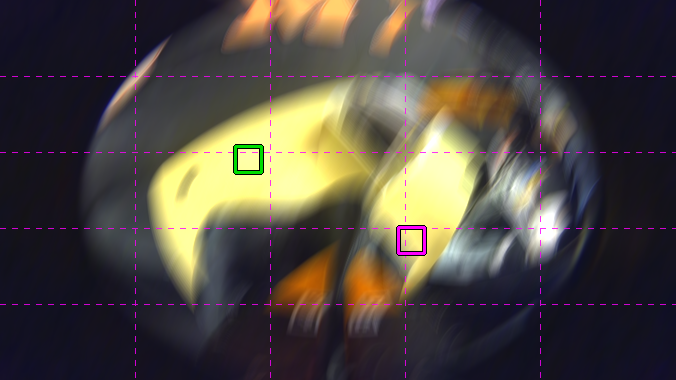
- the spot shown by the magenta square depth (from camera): 38.9 centimeters.
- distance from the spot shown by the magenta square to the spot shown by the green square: 51.1 centimeters.
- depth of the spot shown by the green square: 42.9 centimeters.
